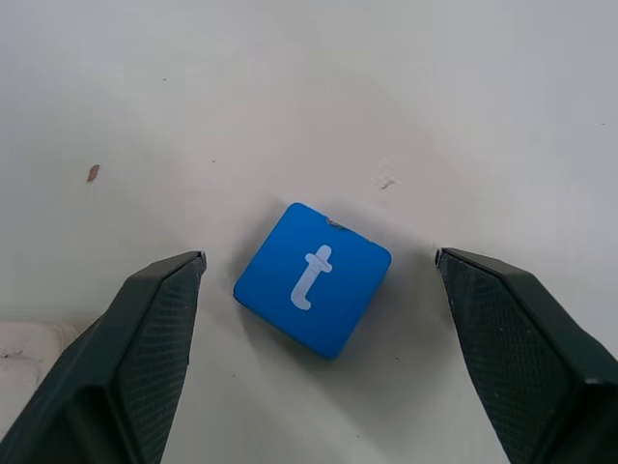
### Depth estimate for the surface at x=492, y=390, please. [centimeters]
8cm

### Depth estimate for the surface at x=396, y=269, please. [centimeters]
11cm

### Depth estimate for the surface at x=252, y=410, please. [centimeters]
10cm

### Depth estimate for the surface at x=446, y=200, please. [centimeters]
11cm

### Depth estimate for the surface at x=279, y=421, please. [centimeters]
9cm

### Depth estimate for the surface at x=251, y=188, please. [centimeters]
12cm

